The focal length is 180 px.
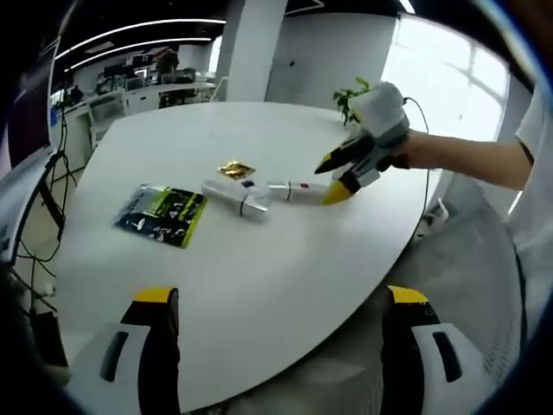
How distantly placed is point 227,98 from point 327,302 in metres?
3.018

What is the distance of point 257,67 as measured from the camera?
2.302 m

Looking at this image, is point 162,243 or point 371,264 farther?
point 371,264

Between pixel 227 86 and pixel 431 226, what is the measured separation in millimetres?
3111

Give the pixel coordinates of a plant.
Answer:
(350, 95)

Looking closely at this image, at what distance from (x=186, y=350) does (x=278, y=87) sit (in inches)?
156.56

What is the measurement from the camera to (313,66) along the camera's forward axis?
242.9cm

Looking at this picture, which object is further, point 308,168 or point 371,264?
point 308,168

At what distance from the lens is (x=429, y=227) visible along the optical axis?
119.1 centimetres

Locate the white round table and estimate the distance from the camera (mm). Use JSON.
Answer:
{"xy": [259, 277], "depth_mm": 222}

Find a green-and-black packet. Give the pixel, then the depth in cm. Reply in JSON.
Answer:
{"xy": [162, 214], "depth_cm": 25.4}

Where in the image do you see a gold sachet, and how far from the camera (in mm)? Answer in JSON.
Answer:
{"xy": [235, 169], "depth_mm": 398}

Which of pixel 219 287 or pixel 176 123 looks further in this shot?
pixel 176 123

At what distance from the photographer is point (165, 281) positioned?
183 mm

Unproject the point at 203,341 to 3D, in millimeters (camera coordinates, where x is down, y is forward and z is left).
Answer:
(142, 143, 82)

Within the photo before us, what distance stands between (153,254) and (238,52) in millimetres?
2972

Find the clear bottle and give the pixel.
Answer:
[235, 197]

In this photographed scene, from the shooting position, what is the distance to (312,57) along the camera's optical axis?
7.722 ft

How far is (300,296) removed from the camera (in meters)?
0.211

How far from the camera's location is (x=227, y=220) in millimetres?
282

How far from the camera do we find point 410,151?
212mm

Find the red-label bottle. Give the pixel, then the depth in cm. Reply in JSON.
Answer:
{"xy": [294, 190], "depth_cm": 33.9}

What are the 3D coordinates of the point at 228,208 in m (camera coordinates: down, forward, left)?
(0.002, 0.303, 0.088)
